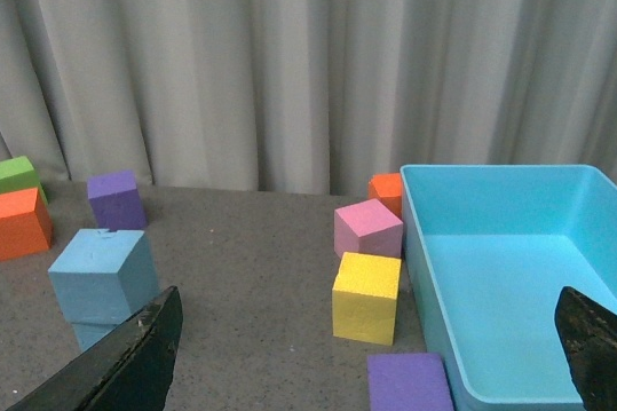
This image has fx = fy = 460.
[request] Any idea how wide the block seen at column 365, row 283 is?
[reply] 60 mm.
